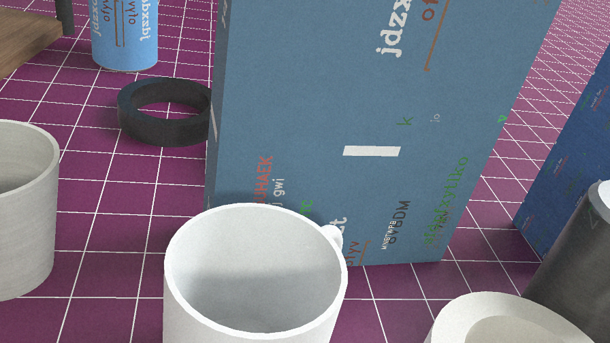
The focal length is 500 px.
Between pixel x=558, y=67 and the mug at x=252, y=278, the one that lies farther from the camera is pixel x=558, y=67.
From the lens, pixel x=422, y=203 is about 0.364 meters away.
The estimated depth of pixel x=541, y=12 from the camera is 0.290 meters.
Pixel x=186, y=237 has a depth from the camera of 0.253 meters.
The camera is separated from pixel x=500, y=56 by 0.302 meters.
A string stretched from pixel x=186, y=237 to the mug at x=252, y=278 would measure 0.068 meters.
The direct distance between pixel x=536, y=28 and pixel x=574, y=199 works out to 0.172 meters.
